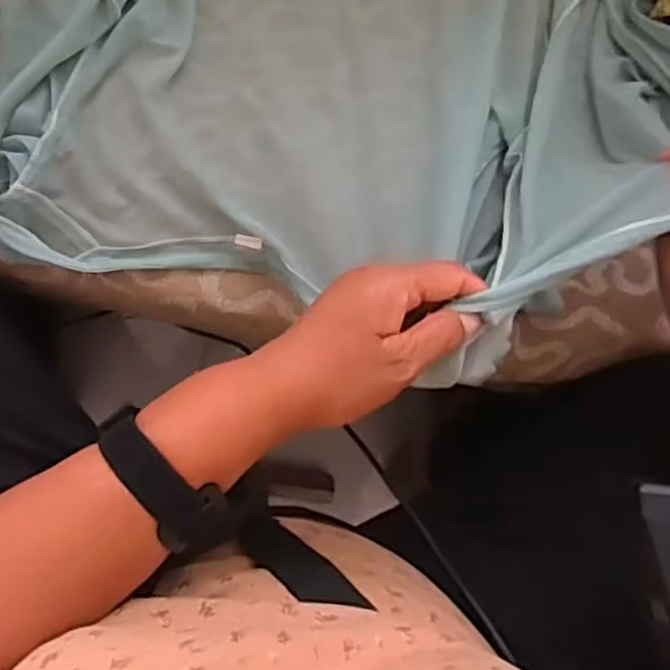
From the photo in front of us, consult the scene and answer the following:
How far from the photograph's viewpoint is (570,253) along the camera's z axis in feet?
1.31

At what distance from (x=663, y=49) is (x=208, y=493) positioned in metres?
0.47

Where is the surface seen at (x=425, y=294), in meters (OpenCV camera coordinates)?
(0.044, -0.026, 0.357)

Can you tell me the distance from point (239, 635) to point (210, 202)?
0.26 meters

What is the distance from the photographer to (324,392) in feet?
1.08

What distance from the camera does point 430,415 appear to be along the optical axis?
2.912 ft

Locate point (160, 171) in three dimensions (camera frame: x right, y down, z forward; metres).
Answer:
(-0.125, -0.118, 0.435)

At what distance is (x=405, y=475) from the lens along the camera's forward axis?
35.75 inches

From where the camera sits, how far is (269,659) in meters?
0.32

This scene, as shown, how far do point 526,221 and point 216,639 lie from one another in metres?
0.30

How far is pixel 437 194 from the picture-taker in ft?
1.48

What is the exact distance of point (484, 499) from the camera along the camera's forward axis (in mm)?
517

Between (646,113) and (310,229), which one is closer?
(310,229)

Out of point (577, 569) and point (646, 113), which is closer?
point (577, 569)

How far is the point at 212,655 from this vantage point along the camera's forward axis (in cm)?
29.7

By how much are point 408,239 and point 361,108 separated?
104 mm

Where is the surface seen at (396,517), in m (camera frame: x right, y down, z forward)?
(0.038, 0.128, 0.547)

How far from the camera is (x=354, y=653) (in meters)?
0.34

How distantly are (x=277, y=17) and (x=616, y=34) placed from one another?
27.2 cm

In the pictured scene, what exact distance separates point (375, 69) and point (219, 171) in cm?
13.9
